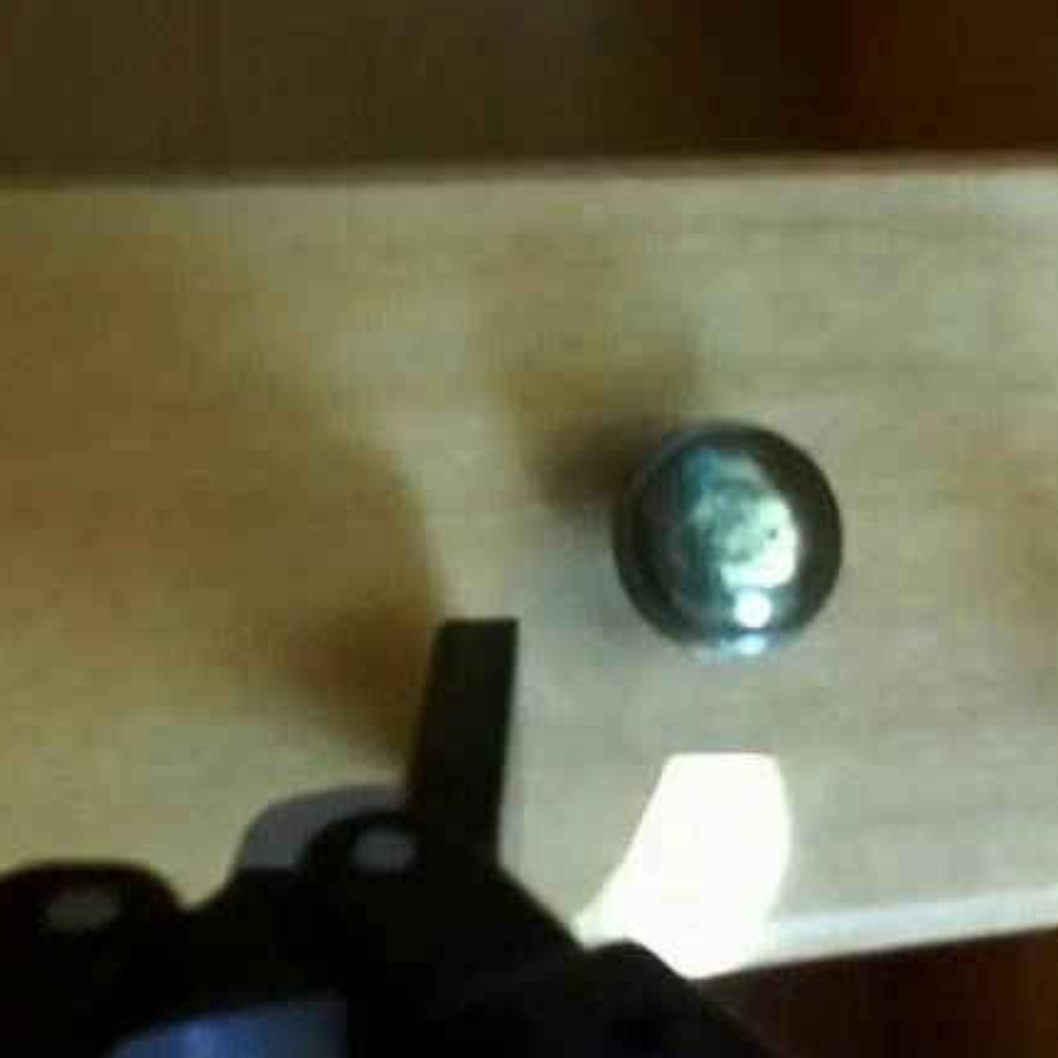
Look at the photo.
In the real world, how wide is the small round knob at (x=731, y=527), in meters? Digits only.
0.021
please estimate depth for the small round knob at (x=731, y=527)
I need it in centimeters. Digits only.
16.7
